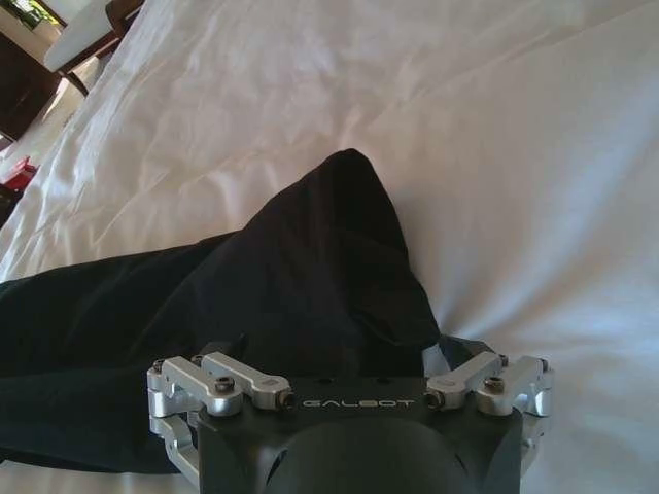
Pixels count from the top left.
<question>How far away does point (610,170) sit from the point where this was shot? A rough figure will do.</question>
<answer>Roughly 0.20 meters</answer>
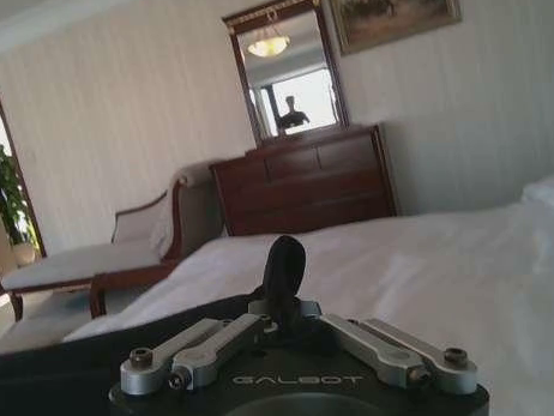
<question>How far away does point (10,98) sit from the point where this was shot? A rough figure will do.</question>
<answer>Roughly 4.18 meters</answer>
